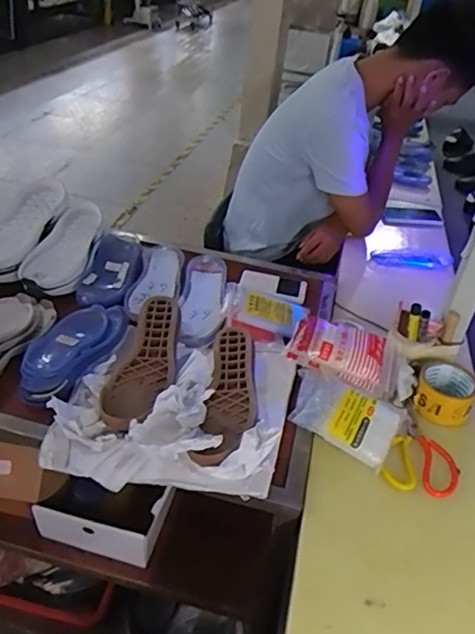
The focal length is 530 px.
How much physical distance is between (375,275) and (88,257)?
2.053 feet

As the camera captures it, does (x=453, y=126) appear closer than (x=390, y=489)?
No

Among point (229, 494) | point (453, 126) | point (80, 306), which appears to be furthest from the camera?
point (453, 126)

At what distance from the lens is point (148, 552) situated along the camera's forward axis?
913mm

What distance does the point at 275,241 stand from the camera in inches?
54.39

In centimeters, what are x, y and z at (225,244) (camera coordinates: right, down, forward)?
(-3.2, -19.6, 142.9)

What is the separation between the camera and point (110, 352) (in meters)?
0.87

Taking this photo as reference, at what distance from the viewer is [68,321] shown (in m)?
0.89

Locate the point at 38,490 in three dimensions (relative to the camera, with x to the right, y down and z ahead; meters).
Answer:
(-0.306, 0.266, 0.831)

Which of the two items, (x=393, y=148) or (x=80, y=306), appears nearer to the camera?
(x=80, y=306)

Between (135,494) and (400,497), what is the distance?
486mm

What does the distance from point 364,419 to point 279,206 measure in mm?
686

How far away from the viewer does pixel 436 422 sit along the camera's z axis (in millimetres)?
854

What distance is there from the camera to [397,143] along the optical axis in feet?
4.07

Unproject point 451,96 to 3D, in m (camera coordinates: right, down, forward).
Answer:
(0.476, -0.491, 1.172)

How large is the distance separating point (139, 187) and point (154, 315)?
79.93 inches

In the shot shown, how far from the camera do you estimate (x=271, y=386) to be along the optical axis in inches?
34.22

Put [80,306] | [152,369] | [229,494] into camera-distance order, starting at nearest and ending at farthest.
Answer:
[229,494]
[152,369]
[80,306]

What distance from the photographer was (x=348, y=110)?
3.707ft

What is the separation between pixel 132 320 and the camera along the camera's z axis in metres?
0.94

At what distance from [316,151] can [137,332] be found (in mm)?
603

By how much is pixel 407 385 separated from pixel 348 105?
2.072 feet
